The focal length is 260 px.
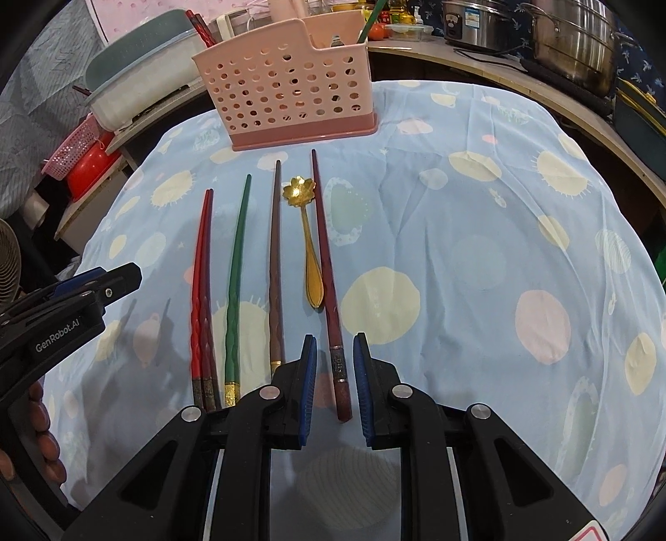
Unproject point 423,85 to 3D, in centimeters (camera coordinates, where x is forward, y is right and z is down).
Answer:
(29.4, 13.4, -29.5)

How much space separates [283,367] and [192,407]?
0.04m

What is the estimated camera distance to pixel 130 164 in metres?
0.51

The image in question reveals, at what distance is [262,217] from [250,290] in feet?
0.23

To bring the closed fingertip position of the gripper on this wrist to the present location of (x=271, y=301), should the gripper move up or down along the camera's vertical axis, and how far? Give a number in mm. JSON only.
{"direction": "up", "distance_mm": 23}

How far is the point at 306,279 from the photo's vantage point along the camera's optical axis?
0.545 ft

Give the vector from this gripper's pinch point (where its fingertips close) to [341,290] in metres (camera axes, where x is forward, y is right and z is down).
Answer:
(0.028, 0.003, -0.030)

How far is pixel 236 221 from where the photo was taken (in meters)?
0.21

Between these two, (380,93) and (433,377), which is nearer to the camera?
(433,377)

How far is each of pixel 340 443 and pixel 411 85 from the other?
43.8 centimetres

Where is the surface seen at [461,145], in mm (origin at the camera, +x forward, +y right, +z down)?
(216, 130, -139)

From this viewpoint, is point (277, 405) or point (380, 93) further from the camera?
point (380, 93)

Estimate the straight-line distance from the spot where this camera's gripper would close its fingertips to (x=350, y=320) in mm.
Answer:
23

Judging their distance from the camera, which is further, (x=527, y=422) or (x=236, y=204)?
(x=236, y=204)

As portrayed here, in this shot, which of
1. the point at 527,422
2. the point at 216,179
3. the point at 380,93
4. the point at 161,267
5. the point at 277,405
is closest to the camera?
the point at 277,405

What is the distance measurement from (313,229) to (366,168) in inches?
3.16

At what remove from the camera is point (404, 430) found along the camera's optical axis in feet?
0.21

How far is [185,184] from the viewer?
266 millimetres

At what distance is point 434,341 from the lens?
5.12 inches

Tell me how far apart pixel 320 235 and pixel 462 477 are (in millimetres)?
166

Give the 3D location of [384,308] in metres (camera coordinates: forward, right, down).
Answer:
(0.146, 0.028, 0.016)

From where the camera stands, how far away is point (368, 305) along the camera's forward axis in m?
0.15

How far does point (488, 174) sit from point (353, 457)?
0.769 ft

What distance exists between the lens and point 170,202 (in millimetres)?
253

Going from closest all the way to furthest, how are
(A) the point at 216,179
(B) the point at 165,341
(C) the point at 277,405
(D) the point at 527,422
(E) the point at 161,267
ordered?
(C) the point at 277,405 → (D) the point at 527,422 → (B) the point at 165,341 → (E) the point at 161,267 → (A) the point at 216,179

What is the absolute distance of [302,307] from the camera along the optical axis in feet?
0.51

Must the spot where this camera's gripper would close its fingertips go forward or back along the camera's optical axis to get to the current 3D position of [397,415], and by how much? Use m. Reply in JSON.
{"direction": "back", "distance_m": 0.059}
